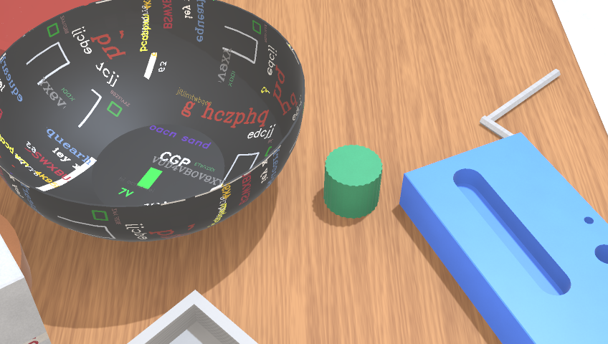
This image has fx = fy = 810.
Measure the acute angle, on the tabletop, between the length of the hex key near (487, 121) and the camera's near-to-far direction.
Approximately 47°

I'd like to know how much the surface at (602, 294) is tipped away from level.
Approximately 0°

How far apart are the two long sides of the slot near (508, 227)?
Approximately 2 centimeters

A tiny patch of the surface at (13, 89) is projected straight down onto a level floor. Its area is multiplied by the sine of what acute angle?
Approximately 17°

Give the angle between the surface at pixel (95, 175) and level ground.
Approximately 0°

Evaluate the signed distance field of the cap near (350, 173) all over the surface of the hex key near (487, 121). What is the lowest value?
Approximately 9 centimeters

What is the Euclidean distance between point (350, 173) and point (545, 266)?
Approximately 12 centimeters

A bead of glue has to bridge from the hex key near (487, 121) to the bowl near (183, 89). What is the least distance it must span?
Approximately 13 centimeters

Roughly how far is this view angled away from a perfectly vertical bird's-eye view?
Approximately 43°

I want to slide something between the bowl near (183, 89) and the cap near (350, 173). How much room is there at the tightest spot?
Approximately 2 centimeters

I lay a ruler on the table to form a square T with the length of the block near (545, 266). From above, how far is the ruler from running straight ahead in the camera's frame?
Approximately 64°

